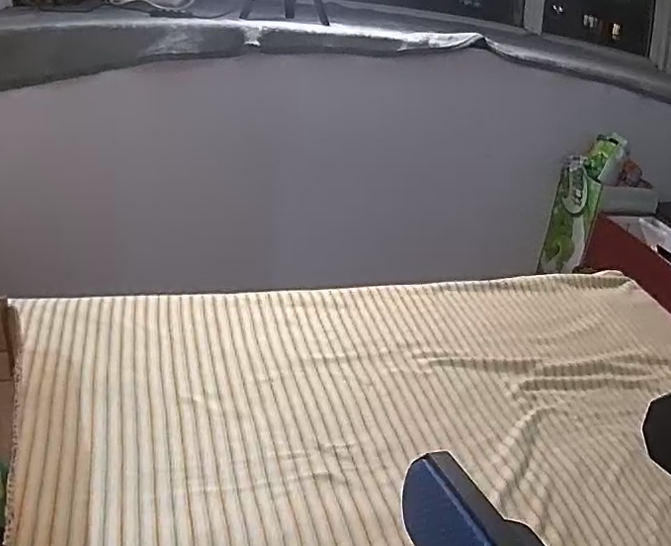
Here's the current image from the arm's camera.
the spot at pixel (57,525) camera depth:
267 mm
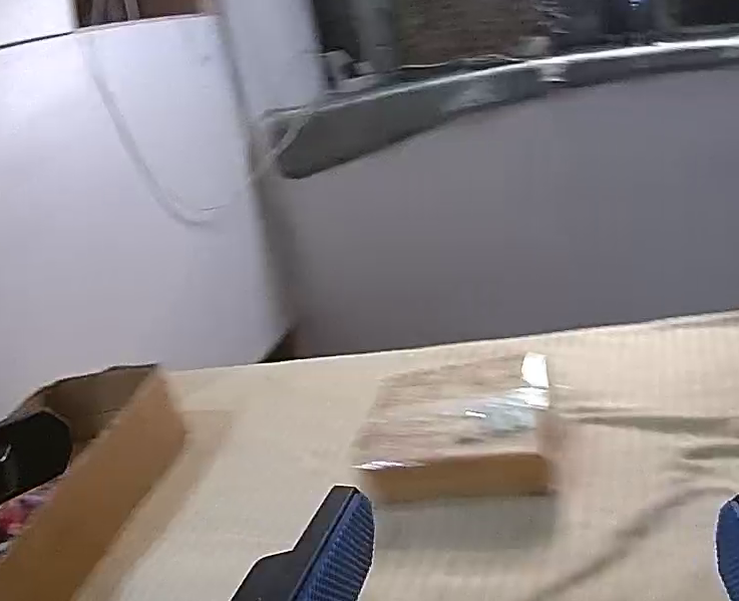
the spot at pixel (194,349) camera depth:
785 mm
